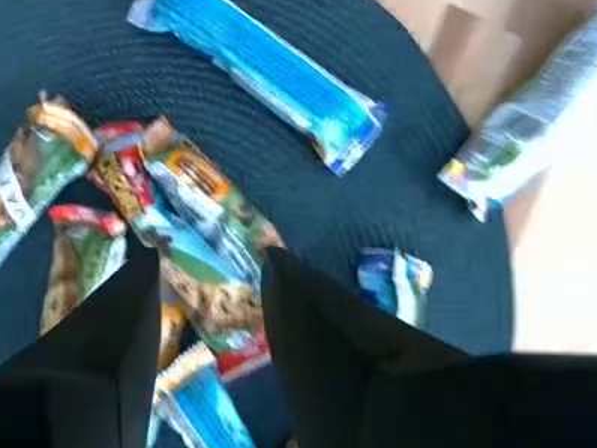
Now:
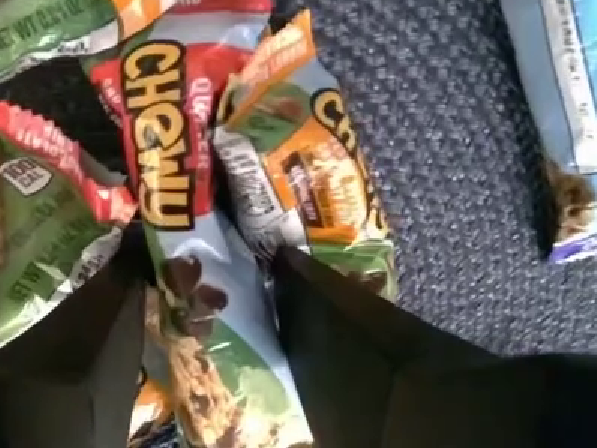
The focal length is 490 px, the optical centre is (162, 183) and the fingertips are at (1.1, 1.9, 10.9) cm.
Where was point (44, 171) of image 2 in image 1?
[81, 222]
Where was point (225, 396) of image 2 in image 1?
[191, 281]
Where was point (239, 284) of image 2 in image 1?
[178, 229]
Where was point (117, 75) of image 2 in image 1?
[96, 171]
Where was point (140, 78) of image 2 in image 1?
[104, 168]
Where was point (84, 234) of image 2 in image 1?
[107, 241]
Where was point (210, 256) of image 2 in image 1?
[158, 223]
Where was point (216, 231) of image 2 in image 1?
[156, 212]
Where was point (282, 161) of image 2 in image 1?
[175, 164]
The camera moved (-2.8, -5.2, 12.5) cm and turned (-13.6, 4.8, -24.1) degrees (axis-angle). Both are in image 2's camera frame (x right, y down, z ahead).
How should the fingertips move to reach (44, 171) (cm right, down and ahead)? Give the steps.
In image 1: (81, 222)
Lens distortion: small
With the camera's turn undone = (81, 222) rotated by (13.6, -4.8, 24.1) degrees = (53, 61)
Disparity in y = 61 - 171 = -110 px
Pixels from centre = 61 - 183 = -122 px
Depth = (focal length * move down - pixels from centre * move ahead) / disparity = (490 * (-5.2) - (-122) * 12.5) / (-110) = (-2548 - (-1525)) / (-110) = -1023 / (-110) = 9.3 cm
Right of the camera = (x - centre x) * depth / focal length = (44 - 162) * 9.3 / 490 = -2.2 cm
Down from the camera = (y - centre y) * depth / focal length = (171 - 183) * 9.3 / 490 = -0.2 cm
From the fingertips = (right, down, depth) - fingertips = (-2.2, -0.2, 9.3) - (1.1, 1.9, 10.9) = (-3.3, -2.1, -1.6) cm
If I closed now, would that point be between the fingertips? no
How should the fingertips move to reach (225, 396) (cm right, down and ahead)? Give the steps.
In image 1: (191, 281)
Lens distortion: small
With the camera's turn undone = (191, 281) rotated by (13.6, -4.8, 24.1) degrees = (133, 161)
Disparity in y = 161 - 396 = -235 px
Pixels from centre = 161 - 183 = -22 px
Depth = (focal length * move down - pixels from centre * move ahead) / disparity = (490 * (-5.2) - (-22) * 12.5) / (-235) = (-2548 - (-275)) / (-235) = -2273 / (-235) = 9.7 cm
Right of the camera = (x - centre x) * depth / focal length = (225 - 162) * 9.7 / 490 = 1.2 cm
Down from the camera = (y - centre y) * depth / focal length = (396 - 183) * 9.7 / 490 = 4.2 cm
From the fingertips = (right, down, depth) - fingertips = (1.2, 4.2, 9.7) - (1.1, 1.9, 10.9) = (0.1, 2.3, -1.2) cm
If I closed now, would that point be between the fingertips? no
